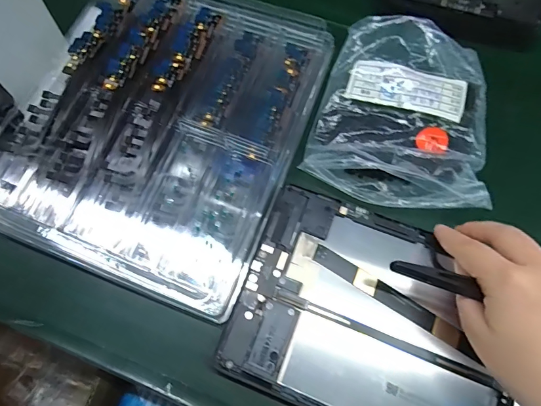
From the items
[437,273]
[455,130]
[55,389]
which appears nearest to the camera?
[437,273]

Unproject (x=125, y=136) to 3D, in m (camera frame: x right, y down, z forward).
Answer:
(-0.119, -0.054, 0.294)

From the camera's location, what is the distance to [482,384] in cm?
26.0

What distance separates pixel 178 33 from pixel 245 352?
0.275m

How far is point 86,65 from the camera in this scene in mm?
313

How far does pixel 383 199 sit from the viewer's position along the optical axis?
1.045ft

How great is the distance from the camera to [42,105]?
0.971 ft

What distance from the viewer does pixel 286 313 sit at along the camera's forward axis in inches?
10.46

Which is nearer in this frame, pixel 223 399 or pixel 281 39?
pixel 223 399

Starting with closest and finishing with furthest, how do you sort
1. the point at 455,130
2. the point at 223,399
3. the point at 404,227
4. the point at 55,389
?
the point at 223,399, the point at 404,227, the point at 455,130, the point at 55,389

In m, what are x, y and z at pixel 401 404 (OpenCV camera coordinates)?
(0.086, 0.134, 0.253)

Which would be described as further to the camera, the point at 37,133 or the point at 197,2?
the point at 197,2

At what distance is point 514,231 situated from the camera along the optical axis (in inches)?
9.80

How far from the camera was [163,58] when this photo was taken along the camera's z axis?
0.321m

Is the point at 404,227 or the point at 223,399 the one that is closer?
the point at 223,399

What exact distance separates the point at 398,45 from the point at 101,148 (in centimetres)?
27.2

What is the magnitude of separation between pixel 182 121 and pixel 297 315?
17.9 centimetres

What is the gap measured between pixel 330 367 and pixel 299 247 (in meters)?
0.087

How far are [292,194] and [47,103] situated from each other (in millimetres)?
219

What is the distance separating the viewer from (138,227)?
0.281m

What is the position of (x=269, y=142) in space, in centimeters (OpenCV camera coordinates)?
(-0.3, -5.1, 31.5)

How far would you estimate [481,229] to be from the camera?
0.870ft

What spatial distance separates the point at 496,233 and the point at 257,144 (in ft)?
0.588
